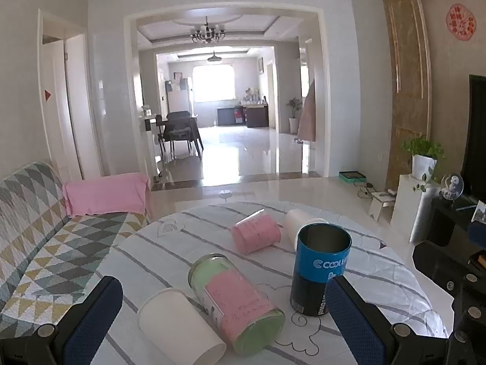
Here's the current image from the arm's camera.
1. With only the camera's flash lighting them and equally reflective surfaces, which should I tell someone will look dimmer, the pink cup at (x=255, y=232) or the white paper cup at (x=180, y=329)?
The pink cup
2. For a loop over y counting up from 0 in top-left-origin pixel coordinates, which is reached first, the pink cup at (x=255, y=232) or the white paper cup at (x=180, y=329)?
The pink cup
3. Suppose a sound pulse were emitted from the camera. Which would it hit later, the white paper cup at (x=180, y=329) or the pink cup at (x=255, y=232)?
The pink cup
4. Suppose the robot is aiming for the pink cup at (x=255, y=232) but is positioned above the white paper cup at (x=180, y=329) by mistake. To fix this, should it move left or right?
Right
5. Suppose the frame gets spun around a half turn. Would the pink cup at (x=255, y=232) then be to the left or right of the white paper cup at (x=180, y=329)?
Left
